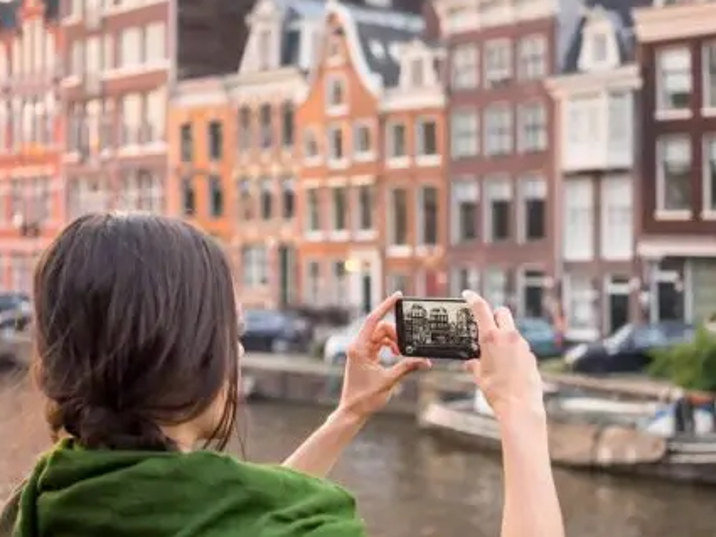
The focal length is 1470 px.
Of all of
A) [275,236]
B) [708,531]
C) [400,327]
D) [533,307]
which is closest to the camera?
[400,327]

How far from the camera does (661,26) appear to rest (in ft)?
106

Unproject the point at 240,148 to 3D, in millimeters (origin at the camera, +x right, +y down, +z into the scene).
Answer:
(-3635, -3689, 45412)

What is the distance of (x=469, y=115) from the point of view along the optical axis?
3741cm

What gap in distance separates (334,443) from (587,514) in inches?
686

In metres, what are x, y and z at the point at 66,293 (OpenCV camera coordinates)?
(-0.35, 0.03, 1.76)

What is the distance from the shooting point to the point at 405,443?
2539 cm

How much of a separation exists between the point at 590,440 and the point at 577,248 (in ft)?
43.5

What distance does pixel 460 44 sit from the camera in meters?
37.7

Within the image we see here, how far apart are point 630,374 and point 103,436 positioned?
1054 inches

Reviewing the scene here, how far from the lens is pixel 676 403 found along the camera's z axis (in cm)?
2201

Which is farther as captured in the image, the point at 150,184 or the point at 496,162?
the point at 150,184

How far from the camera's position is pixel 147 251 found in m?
1.73

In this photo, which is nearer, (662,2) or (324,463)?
(324,463)

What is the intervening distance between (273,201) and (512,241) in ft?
32.7

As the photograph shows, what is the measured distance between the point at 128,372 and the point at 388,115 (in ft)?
125

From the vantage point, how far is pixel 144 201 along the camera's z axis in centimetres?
4998

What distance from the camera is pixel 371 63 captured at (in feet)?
133

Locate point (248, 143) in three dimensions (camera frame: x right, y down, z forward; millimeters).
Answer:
(-3352, -3818, 45091)

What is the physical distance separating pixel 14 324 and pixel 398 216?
11813 mm

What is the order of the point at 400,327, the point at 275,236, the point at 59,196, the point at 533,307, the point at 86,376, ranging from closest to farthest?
1. the point at 86,376
2. the point at 400,327
3. the point at 533,307
4. the point at 275,236
5. the point at 59,196

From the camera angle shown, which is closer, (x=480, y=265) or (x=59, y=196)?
(x=480, y=265)

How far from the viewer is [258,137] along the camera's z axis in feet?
146
